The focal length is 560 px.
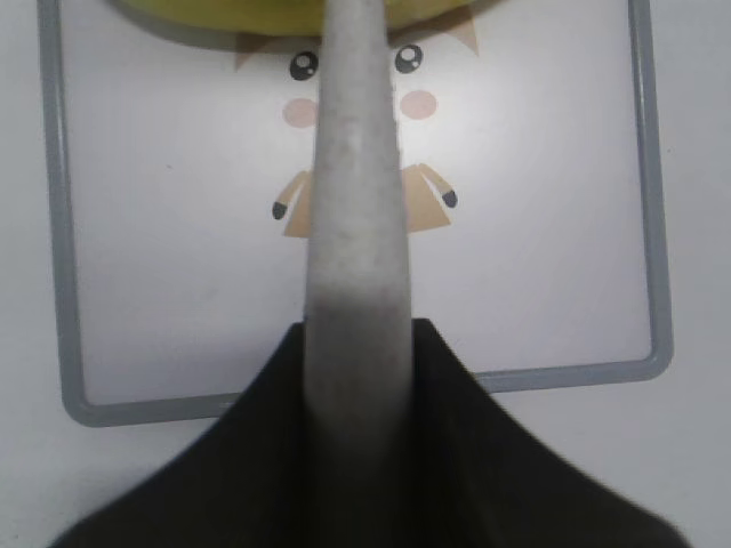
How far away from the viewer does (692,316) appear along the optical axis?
209 mm

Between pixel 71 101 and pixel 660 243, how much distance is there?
0.220 meters

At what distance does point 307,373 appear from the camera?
0.309 feet

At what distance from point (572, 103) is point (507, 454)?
164 mm

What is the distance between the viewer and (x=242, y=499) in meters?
0.063

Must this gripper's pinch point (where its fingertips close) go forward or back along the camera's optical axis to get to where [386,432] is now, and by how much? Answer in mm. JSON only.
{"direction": "back", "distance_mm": 33}

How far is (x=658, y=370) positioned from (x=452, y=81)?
0.129 m

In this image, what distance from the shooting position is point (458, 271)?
0.204 m

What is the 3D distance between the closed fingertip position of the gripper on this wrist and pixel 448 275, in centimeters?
9.0

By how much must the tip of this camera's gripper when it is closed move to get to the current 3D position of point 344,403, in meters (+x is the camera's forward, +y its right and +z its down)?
(-0.033, -0.002, -0.002)

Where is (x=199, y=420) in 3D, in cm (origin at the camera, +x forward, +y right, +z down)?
(21.0, -6.3, 6.3)

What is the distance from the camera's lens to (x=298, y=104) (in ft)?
0.670

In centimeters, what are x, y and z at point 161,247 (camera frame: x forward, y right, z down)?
(20.5, -7.5, -0.2)

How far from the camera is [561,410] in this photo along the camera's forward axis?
21.1 centimetres

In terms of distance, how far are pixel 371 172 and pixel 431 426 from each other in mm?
41

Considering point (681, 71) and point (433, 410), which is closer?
point (433, 410)

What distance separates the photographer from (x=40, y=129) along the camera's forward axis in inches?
8.24

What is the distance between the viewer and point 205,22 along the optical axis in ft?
0.609

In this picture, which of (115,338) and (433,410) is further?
(115,338)

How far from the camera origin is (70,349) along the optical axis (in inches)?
8.13

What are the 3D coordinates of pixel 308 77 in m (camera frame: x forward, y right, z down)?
(0.204, -0.021, -0.064)

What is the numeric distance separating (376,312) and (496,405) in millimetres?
23

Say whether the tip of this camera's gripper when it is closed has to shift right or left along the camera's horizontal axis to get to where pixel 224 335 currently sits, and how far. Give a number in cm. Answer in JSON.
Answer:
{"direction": "left", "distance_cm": 5.1}

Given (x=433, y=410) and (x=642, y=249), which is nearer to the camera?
(x=433, y=410)

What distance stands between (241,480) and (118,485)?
0.570ft
